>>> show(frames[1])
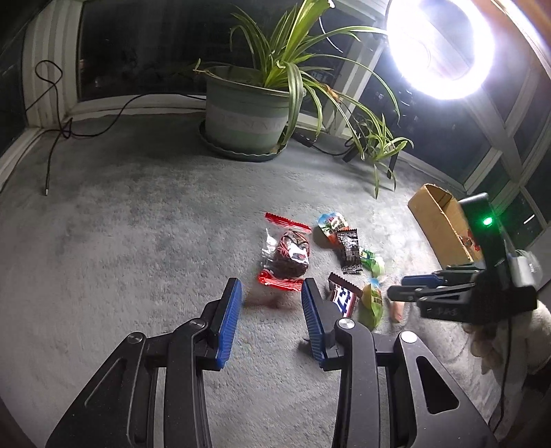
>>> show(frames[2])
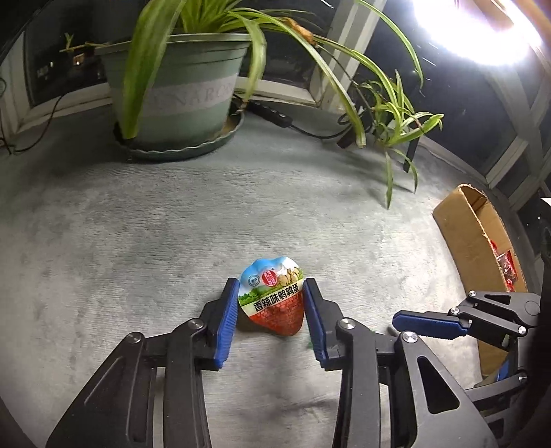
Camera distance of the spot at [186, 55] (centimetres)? 10.0 cm
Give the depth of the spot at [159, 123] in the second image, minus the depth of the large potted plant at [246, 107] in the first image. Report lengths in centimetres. -9.2 cm
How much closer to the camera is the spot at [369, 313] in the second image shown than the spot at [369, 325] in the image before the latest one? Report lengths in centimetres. 5.0 cm
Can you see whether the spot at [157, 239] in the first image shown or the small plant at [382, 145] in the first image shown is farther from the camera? the small plant at [382, 145] in the first image shown
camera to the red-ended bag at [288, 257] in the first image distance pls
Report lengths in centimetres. 18.6 cm
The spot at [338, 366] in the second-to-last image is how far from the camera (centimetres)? 6.2 cm
